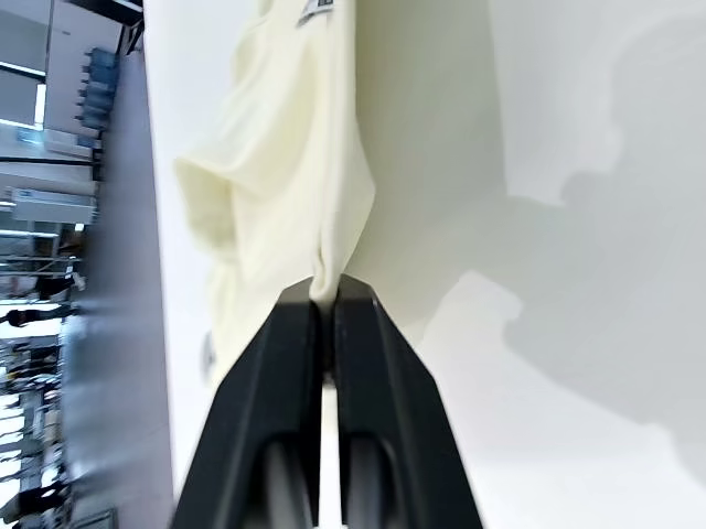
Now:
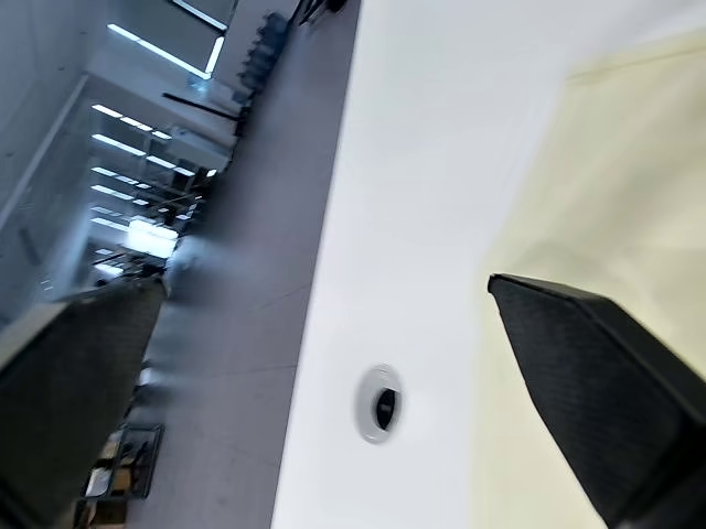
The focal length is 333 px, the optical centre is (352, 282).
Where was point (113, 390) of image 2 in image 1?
on the gripper
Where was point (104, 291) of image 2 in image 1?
on the gripper
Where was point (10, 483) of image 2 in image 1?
on the gripper
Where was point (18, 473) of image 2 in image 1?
on the gripper
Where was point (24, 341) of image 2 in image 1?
on the gripper
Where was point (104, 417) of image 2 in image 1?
on the gripper
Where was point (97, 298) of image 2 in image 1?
on the gripper
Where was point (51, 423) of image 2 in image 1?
on the gripper
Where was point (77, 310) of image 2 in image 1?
on the gripper
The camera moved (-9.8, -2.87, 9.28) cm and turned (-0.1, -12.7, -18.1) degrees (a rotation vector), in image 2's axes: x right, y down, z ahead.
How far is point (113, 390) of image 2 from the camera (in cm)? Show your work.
In image 1: it moves with the camera, so can't triangulate
Depth ≈ 7.3 cm
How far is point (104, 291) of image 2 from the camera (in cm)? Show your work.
In image 1: it moves with the camera, so can't triangulate
Depth ≈ 7.3 cm
